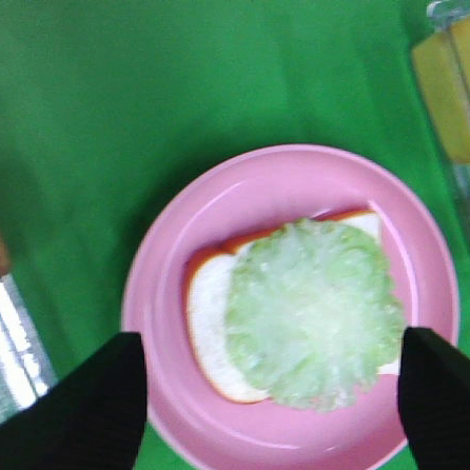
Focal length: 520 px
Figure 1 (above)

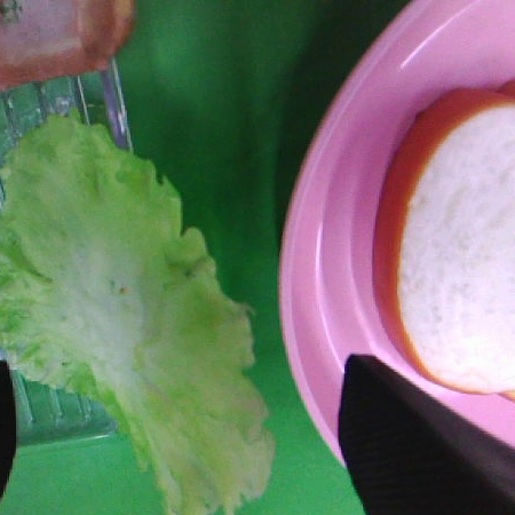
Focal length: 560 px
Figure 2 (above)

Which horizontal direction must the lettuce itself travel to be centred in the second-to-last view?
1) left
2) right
1) left
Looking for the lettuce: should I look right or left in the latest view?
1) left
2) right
1) left
